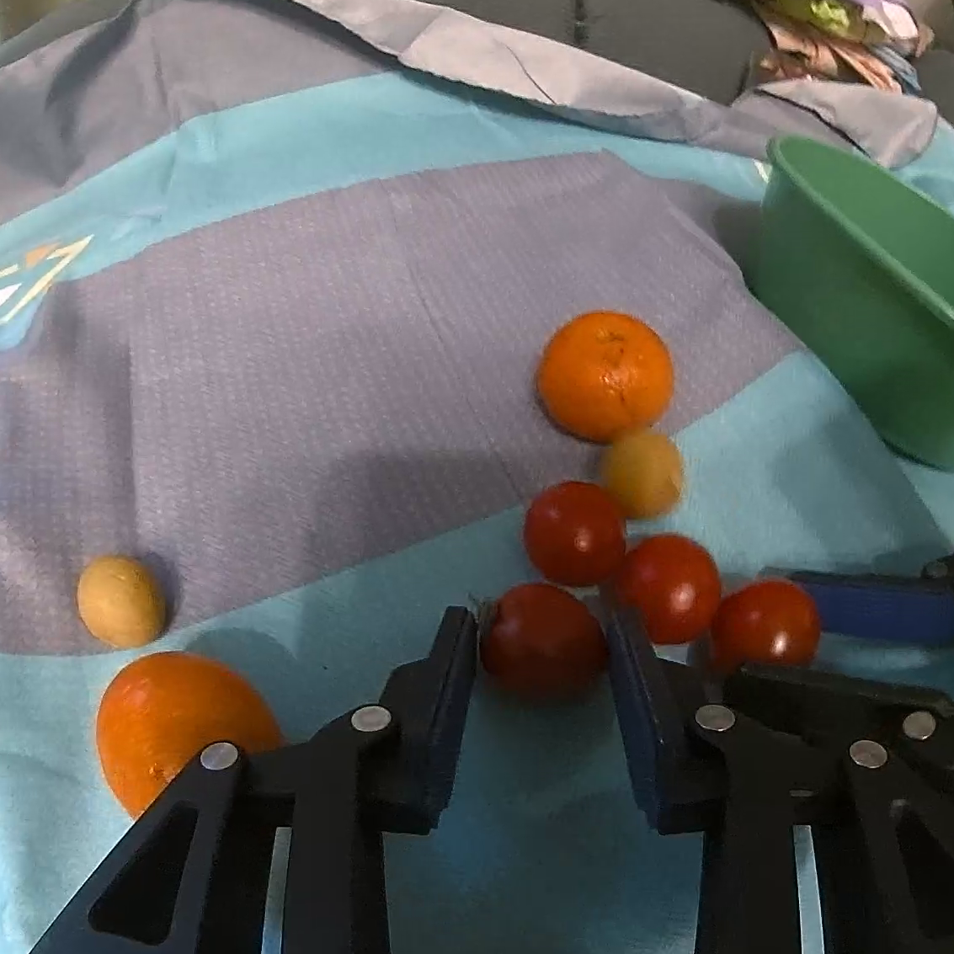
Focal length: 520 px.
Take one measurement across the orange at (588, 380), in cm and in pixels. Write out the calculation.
Actual size ≈ 4.2 cm
Edges: (541, 399), (667, 350)
Size in the image = sqrt((667 - 541)^2 + (399 - 350)^2) = 135 px
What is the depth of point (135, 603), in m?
0.099
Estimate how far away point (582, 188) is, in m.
0.224
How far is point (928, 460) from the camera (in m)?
0.183
